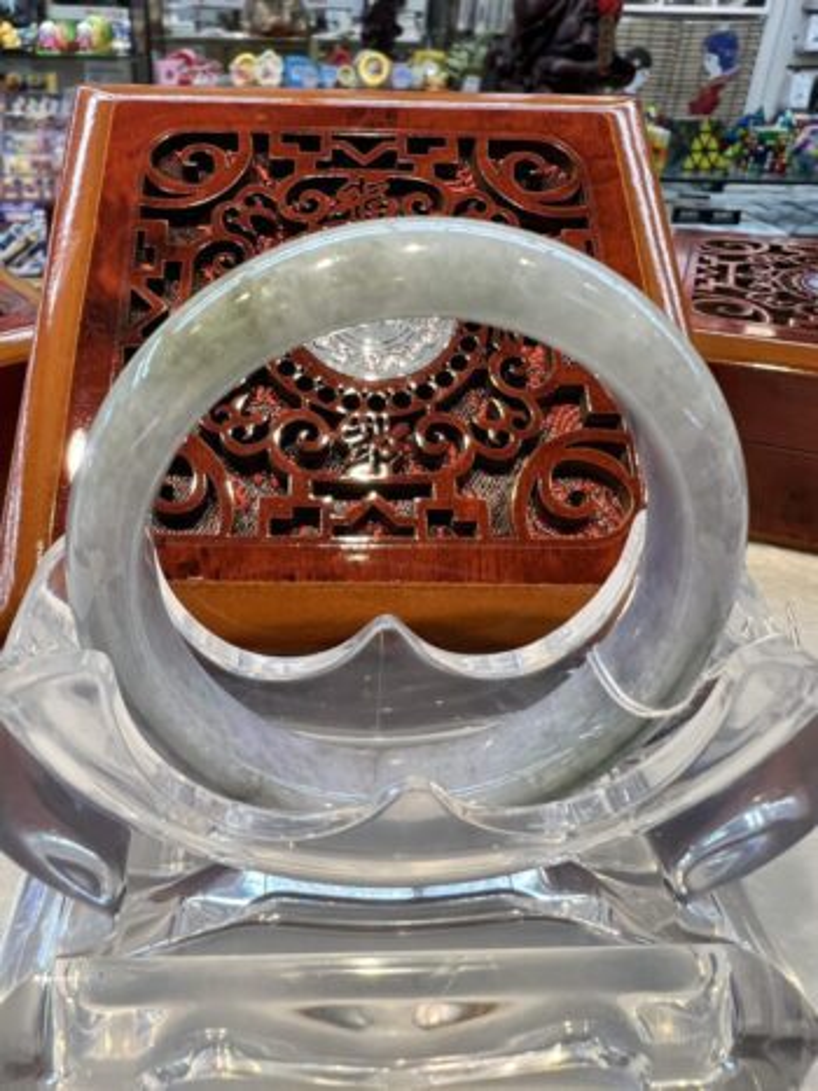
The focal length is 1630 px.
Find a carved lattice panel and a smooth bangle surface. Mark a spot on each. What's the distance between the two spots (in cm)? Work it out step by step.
Carved lattice panel: pixel (403, 431), depth ≈ 26.0 cm
Smooth bangle surface: pixel (377, 293), depth ≈ 17.3 cm
Gap in the image plane ≈ 0.9 cm
Depth gap = 26.0 - 17.3 = 8.7 cm
Straight-line distance = √(gap in the image plane² + depth gap²) = √(0.9² + 8.7²) = 8.7 cm
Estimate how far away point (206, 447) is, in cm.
25.5
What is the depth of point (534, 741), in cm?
19.8
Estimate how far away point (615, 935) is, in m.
0.199
